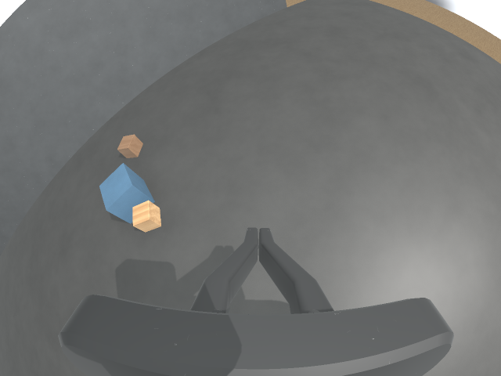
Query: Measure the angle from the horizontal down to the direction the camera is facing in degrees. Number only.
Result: 59
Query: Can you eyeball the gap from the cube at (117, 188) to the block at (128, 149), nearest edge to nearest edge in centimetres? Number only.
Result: 5.2
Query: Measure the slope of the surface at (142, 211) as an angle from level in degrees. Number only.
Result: 0
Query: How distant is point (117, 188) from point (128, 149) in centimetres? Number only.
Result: 9.3
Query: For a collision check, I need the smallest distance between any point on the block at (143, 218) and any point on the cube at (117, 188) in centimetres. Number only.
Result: 0.5
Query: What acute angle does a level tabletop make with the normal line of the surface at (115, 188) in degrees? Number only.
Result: 90
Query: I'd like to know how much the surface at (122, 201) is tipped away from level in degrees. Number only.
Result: 89
